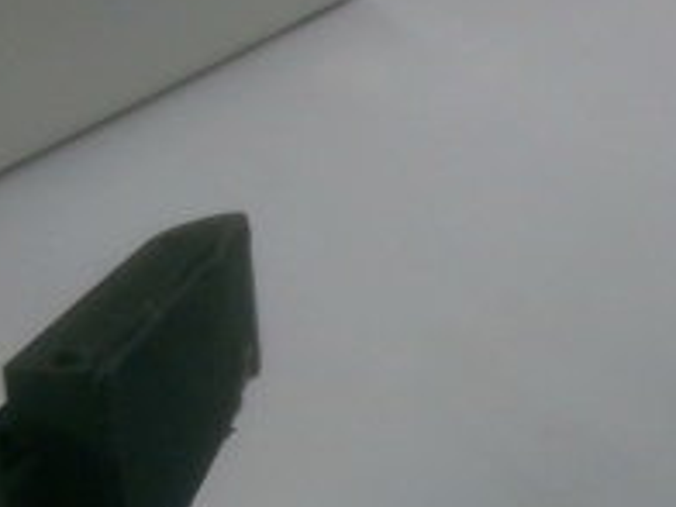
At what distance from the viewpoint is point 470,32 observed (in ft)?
1.30

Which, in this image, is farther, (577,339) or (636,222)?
(636,222)

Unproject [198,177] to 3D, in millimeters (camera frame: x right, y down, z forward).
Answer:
(-59, -34, 344)

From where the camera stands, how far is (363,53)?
40.0 centimetres

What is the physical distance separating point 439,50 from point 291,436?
0.23 metres

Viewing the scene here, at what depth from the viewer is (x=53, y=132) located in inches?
14.80

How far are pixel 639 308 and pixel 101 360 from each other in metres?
0.21

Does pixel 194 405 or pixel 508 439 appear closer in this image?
pixel 194 405

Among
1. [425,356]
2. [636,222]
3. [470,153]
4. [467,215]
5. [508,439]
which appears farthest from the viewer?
[470,153]

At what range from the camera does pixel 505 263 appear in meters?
0.27

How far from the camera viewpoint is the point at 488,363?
0.24 metres

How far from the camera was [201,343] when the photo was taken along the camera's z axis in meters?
0.08

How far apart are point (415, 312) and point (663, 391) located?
86 millimetres

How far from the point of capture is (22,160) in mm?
376

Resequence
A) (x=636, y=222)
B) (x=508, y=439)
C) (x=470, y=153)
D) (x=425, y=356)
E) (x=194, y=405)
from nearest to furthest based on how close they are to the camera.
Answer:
1. (x=194, y=405)
2. (x=508, y=439)
3. (x=425, y=356)
4. (x=636, y=222)
5. (x=470, y=153)

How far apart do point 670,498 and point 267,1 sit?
1.067ft

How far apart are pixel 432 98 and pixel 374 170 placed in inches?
2.31

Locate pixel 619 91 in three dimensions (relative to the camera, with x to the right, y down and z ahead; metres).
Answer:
(0.131, -0.076, 0.331)

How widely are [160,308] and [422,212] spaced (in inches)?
8.89

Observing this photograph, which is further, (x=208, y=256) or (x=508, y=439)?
(x=508, y=439)

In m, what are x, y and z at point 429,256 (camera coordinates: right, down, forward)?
(0.034, 0.001, 0.277)

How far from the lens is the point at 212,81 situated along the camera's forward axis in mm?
407

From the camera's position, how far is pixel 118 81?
384mm
